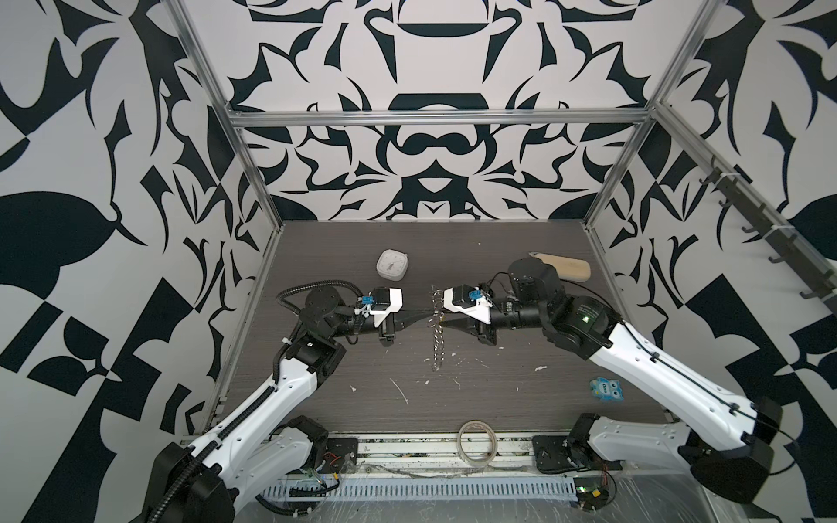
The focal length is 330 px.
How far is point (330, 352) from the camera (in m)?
0.570
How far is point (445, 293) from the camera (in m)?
0.546
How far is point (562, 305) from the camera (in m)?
0.521
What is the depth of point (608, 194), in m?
1.153
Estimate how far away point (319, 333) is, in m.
0.565
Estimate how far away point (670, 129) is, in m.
0.846
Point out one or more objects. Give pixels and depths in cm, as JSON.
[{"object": "blue owl toy", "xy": [611, 391], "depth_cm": 83.3}, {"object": "white square timer", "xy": [392, 264], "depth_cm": 106.8}]
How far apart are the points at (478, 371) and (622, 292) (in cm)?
58.9
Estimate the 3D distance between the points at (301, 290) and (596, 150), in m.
1.012
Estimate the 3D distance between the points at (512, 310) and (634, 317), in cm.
72.1
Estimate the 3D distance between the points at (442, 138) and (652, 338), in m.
0.853
